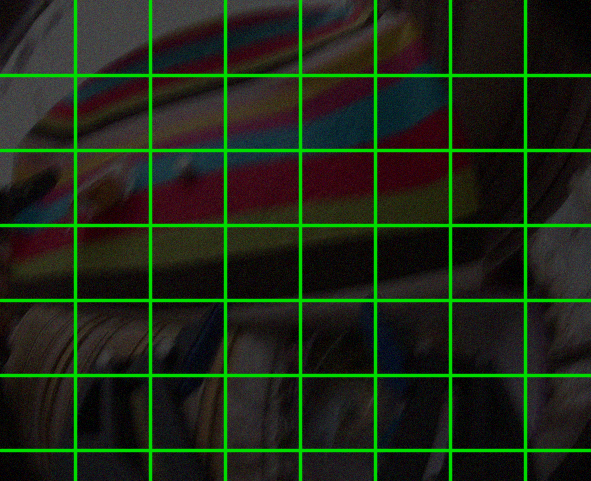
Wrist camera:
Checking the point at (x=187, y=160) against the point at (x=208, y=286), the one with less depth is the point at (x=208, y=286).
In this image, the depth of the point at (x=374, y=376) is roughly 20.7 centimeters.
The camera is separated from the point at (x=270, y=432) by 11.3 centimeters.
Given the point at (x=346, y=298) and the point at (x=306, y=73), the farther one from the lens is the point at (x=306, y=73).
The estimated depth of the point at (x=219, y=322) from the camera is 10.1 centimeters.
